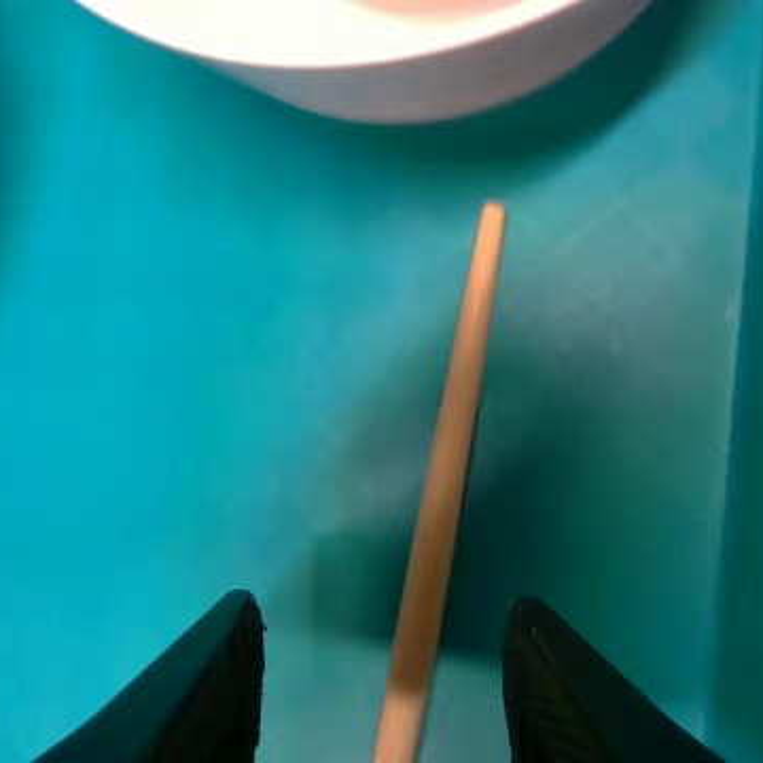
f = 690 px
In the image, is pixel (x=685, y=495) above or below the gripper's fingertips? above
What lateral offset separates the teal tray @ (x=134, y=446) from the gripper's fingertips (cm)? left 4.7
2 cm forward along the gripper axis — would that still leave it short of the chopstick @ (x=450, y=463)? yes
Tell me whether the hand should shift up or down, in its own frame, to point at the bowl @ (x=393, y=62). up
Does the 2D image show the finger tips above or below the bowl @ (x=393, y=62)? below
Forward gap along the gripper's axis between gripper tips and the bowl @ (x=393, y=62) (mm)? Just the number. 14
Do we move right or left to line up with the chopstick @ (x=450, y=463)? right
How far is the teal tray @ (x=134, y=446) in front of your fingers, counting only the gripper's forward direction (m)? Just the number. 0.042
